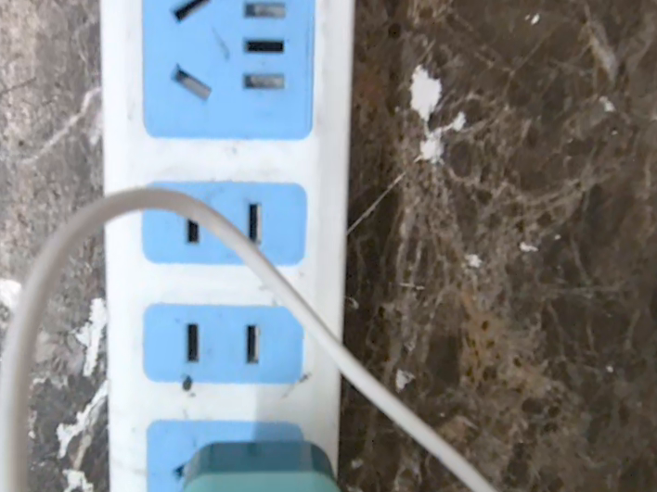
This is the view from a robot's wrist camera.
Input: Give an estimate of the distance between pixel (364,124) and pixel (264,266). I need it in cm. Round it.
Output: ~5 centimeters
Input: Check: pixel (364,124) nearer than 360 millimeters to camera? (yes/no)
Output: Yes
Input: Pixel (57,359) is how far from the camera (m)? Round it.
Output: ~0.16 meters
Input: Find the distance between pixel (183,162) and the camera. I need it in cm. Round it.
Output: ~12 centimeters
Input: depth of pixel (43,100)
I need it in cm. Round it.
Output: ~15 centimeters
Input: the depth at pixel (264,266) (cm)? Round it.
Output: ~12 centimeters
